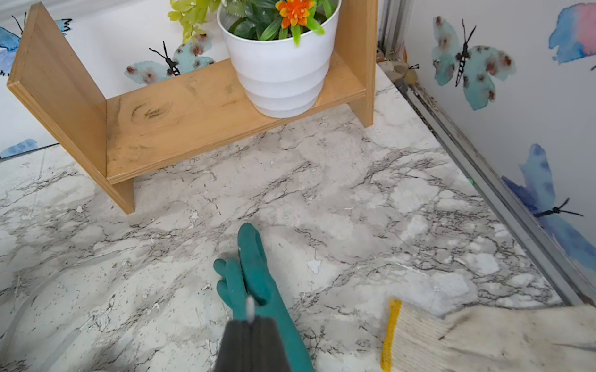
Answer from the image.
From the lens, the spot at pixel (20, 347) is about 32.7 cm away.
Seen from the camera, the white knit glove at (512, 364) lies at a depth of 32.6 cm.
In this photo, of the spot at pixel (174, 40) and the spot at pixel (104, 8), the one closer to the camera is the spot at pixel (104, 8).
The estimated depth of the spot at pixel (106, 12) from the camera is 39.0 cm.
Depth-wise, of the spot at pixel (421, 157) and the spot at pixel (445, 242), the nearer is the spot at pixel (445, 242).
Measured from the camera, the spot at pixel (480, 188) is 44.9 cm away.
